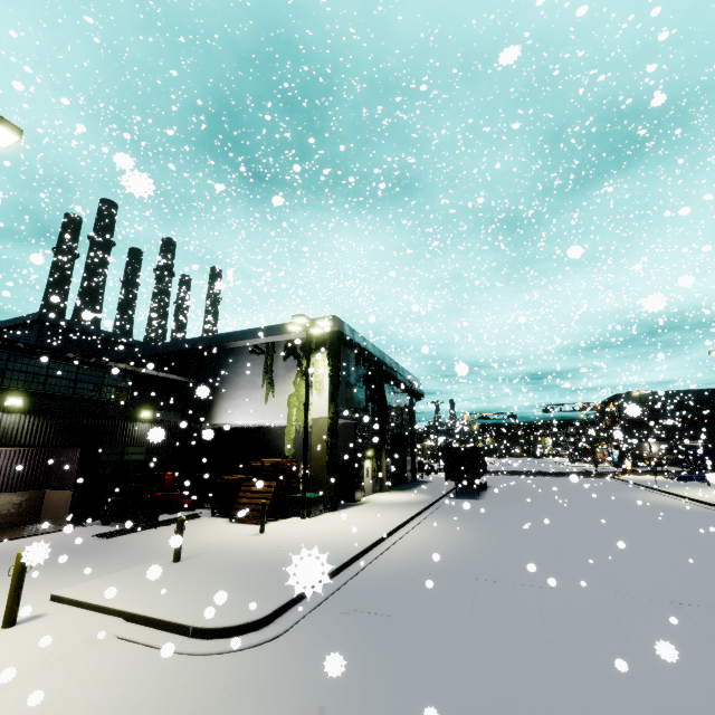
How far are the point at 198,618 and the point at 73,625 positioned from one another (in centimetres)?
254

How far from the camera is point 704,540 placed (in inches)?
536

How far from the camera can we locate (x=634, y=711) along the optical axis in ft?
15.6

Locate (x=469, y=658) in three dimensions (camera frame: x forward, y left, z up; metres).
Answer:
(5.99, -1.88, -5.04)

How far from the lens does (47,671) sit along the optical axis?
18.7ft

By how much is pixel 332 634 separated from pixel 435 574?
4253mm

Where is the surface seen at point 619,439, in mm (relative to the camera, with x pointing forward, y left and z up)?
(39469, -28923, -9065)

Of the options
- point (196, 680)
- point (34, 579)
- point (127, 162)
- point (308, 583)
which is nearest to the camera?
point (308, 583)

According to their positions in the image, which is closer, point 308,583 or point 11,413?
point 308,583

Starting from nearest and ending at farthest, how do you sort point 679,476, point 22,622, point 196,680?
point 196,680, point 22,622, point 679,476

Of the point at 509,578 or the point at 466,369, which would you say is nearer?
the point at 466,369

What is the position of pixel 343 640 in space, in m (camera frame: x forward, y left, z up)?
(6.58, 0.26, -5.21)

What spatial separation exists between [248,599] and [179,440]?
16482 millimetres

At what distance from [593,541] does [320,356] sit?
1371 cm

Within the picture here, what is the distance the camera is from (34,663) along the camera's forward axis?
19.0ft

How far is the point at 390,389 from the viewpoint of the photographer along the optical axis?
32875 millimetres

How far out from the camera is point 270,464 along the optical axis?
1862cm

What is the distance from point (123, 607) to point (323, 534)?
295 inches

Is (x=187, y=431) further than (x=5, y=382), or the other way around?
(x=187, y=431)

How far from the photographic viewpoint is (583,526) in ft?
52.8

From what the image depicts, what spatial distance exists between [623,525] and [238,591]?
1707 centimetres

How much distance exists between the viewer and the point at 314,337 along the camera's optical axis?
21234 millimetres

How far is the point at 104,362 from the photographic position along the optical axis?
18094 mm
